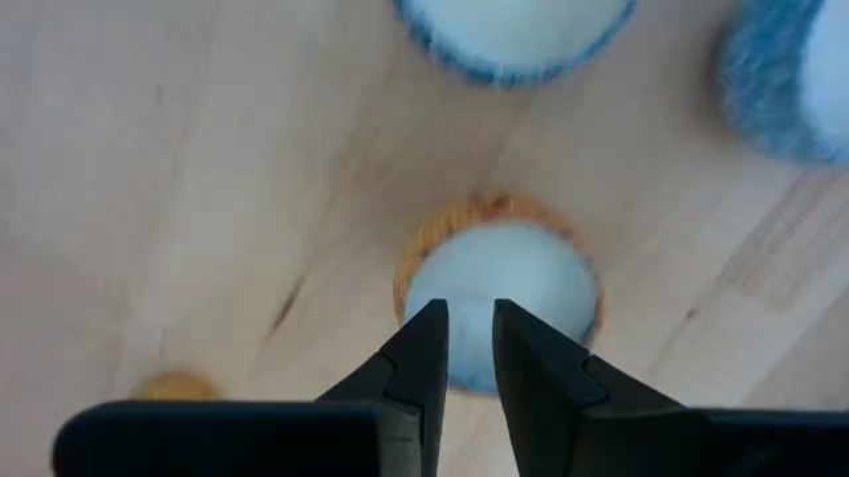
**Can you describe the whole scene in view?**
A black two-fingered gripper reaches in over a pale wooden surface. Between and beyond its fingers is a round item with an orange rim and a whitish inside, and two blue-rimmed items with pale insides are partly cut off by the top and right edges. A small yellow-gold object is partly hidden at the lower left, and the picture is somewhat blurry.

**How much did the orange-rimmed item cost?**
Can't tell from the photo

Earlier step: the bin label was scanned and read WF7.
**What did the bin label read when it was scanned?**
The bin label read WF7.

**Quick one: depth of the orange-patterned candle bowl located at (498,292) (inches)? Tell me briefly.**
I'd say 4.5 inches.

**lateral/vertical alignment correction for the orange-patterned candle bowl located at (498,292)
(Unit: inches) Tell me briefly.**
I'd say 0.3 inches right and 0.1 inches up.

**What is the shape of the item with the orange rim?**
Round

